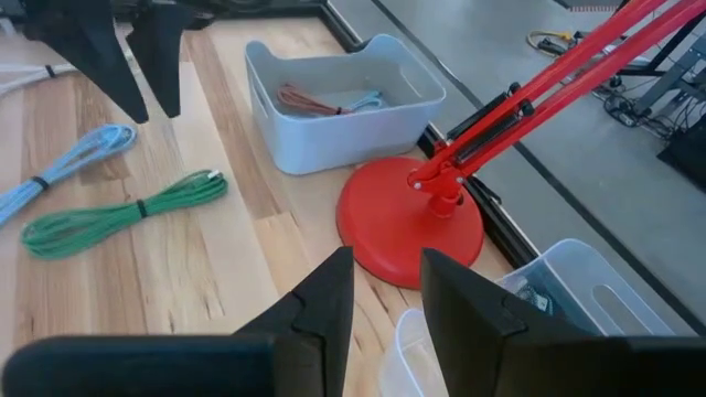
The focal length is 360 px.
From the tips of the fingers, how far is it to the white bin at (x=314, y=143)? 25.6cm
